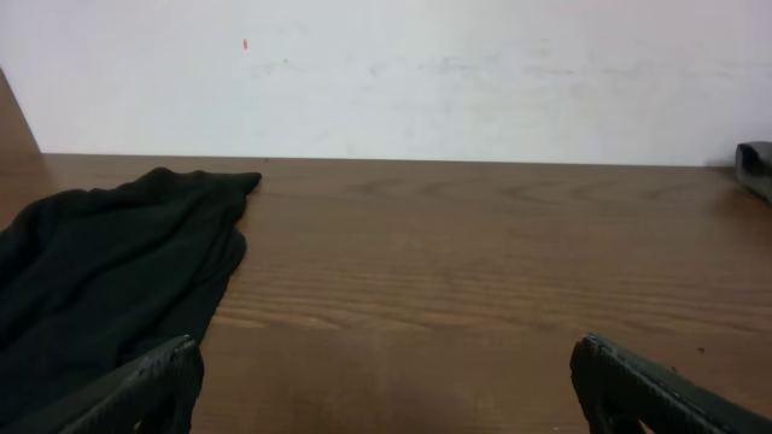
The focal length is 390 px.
left/right distance from the fingertips to the garment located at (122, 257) 237 millimeters left, roughly.
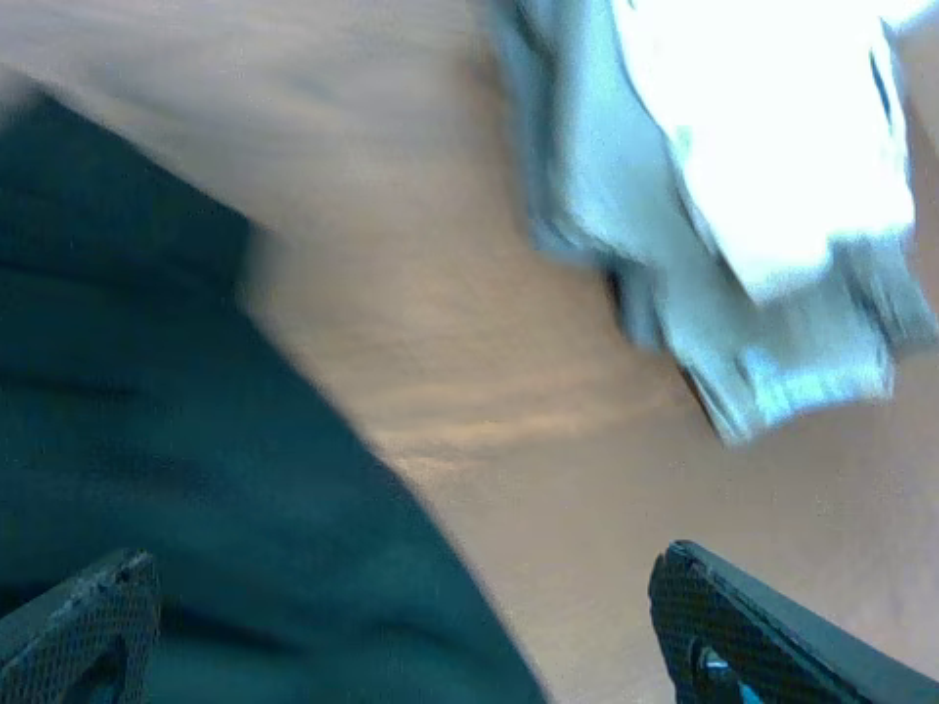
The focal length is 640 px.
left/right distance from the fingertips to the garment located at (47, 411) 163 millimeters left, roughly.
